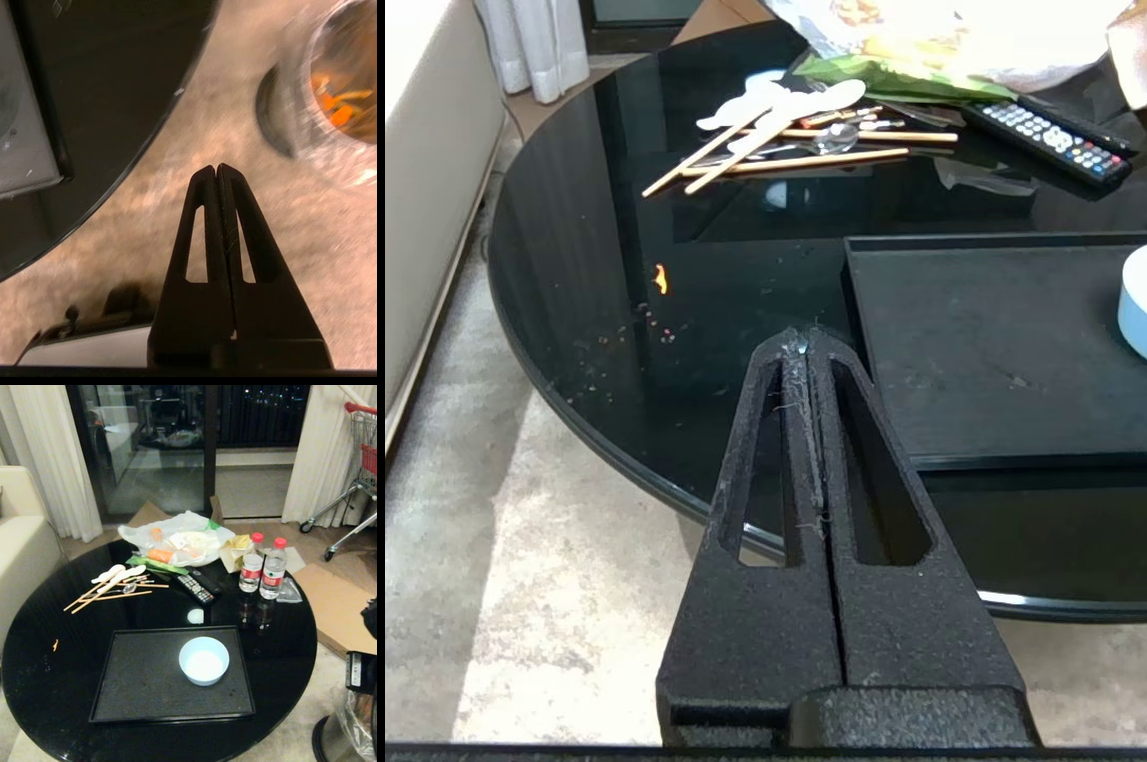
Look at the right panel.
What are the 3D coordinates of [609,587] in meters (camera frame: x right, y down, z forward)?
(-0.197, 0.261, 0.868)

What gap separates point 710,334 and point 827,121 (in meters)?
0.374

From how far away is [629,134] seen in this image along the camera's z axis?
77.3 cm

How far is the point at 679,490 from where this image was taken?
424 mm

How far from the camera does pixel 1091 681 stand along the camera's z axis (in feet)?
2.597

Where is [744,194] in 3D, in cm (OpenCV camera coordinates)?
(-2.0, -18.5, 68.7)

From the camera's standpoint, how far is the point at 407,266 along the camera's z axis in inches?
35.61

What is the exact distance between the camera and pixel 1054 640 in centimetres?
82.4

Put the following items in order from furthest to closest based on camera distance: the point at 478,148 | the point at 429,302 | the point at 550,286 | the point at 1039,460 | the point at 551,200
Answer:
the point at 478,148 → the point at 429,302 → the point at 551,200 → the point at 550,286 → the point at 1039,460

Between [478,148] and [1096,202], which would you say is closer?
[1096,202]

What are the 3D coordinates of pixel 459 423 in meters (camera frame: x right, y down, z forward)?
(-0.472, 0.066, 1.054)

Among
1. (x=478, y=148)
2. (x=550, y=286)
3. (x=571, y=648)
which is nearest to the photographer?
(x=550, y=286)

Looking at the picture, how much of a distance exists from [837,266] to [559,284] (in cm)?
23.7

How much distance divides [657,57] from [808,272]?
50.5 cm

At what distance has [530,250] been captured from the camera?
612 millimetres

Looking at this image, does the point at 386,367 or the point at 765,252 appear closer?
the point at 765,252

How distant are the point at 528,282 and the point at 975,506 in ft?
1.297

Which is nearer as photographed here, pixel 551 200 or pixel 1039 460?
pixel 1039 460

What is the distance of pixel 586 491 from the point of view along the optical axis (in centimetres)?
96.9

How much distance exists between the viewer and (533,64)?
2114mm

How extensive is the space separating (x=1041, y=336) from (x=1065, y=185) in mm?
255

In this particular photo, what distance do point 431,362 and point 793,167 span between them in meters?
0.746

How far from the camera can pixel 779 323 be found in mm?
545
